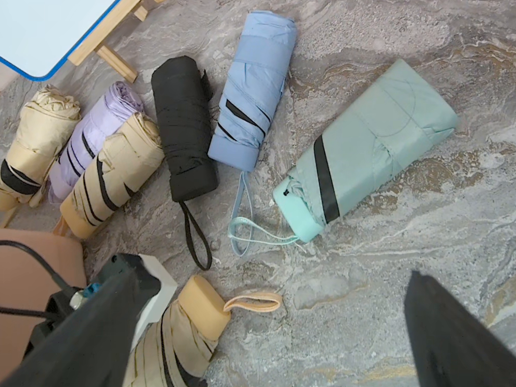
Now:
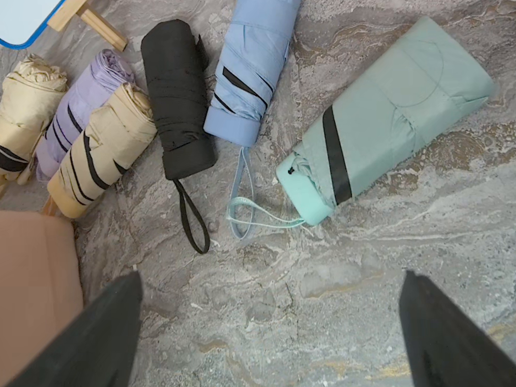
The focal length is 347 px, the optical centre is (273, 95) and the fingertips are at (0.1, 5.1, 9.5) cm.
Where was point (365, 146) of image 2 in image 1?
[350, 171]
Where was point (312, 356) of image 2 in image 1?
[305, 363]
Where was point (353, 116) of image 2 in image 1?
[340, 144]
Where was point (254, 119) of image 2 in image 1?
[254, 146]
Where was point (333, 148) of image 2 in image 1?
[323, 172]
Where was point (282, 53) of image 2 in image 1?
[278, 88]
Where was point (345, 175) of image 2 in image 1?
[333, 197]
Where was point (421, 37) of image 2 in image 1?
[397, 77]
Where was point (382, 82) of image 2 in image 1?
[364, 114]
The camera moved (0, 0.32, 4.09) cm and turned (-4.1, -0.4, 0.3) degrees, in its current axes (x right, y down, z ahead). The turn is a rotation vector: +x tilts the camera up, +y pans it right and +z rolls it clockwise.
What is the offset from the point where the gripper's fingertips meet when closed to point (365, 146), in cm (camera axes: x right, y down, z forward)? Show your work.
Same point in image 1: (350, 171)
Lens distortion: small
Corrected for the turn = (350, 171) rotated by (4.1, 0.4, -0.3) degrees = (352, 145)
Disparity in x = 352 - 365 = -13 px
Pixels from centre = 352 - 273 = 79 px
Depth = (focal length * move right - pixels from centre * move ahead) / disparity = (347 * 0 - 79 * 4.09) / (-13) = (0 - 323.11) / (-13) = -323.11 / (-13) = 24.9 cm
Right of the camera ≈ 6.5 cm
Down from the camera ≈ 3.4 cm
From the fingertips = (right, down, depth) - fingertips = (6.5, 3.4, 24.9) - (0.1, 5.1, 9.5) = (6.4, -1.7, 15.4) cm
Between the fingers? no
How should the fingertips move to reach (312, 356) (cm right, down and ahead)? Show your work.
Same point in image 1: (305, 363)
Lens distortion: small
Corrected for the turn = (305, 363) rotated by (4.1, 0.4, -0.3) degrees = (307, 325)
Disparity in y = 325 - 356 = -31 px
Pixels from centre = 325 - 95 = 230 px
Depth = (focal length * move down - pixels from centre * move ahead) / disparity = (347 * 0.32 - 230 * 4.09) / (-31) = (111.04 - 940.7) / (-31) = -829.66 / (-31) = 26.8 cm
Right of the camera ≈ 3.1 cm
Down from the camera ≈ 18.8 cm
From the fingertips = (right, down, depth) - fingertips = (3.1, 18.8, 26.8) - (0.1, 5.1, 9.5) = (3.0, 13.7, 17.3) cm
Between the fingers? no
